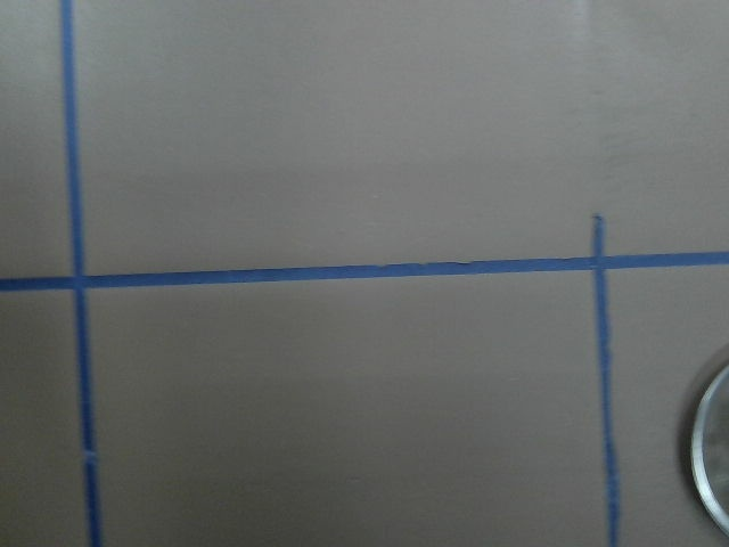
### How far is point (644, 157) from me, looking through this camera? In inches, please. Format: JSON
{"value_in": 16}

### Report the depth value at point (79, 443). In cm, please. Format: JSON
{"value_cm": 42}

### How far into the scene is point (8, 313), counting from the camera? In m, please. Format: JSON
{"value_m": 0.43}

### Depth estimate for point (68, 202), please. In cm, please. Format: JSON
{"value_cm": 42}

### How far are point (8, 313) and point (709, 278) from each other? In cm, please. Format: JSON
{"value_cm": 55}

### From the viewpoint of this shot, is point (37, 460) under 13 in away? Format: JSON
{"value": false}

